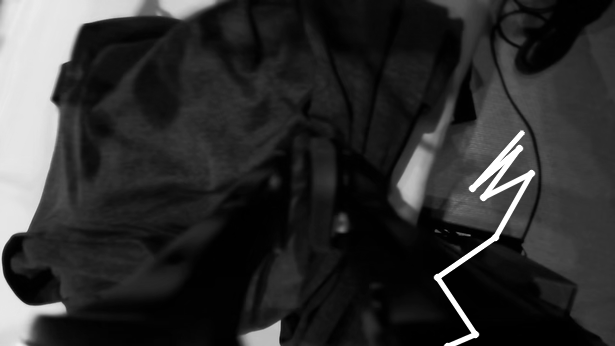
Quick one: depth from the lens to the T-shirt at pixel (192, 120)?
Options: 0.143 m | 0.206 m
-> 0.143 m
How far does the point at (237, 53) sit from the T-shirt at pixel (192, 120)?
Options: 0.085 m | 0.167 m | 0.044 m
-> 0.044 m
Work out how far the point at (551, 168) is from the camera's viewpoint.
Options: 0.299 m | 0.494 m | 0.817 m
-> 0.817 m
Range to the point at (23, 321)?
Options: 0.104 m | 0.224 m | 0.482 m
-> 0.224 m
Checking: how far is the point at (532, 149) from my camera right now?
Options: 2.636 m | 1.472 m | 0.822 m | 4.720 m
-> 0.822 m
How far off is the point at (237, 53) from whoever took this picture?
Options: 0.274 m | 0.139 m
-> 0.139 m
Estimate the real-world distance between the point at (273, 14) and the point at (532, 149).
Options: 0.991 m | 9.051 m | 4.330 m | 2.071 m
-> 0.991 m
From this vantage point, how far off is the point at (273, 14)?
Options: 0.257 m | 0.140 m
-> 0.140 m
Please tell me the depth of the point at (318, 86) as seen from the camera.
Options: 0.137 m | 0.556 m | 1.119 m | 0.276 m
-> 0.137 m
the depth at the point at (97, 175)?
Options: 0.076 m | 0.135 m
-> 0.135 m
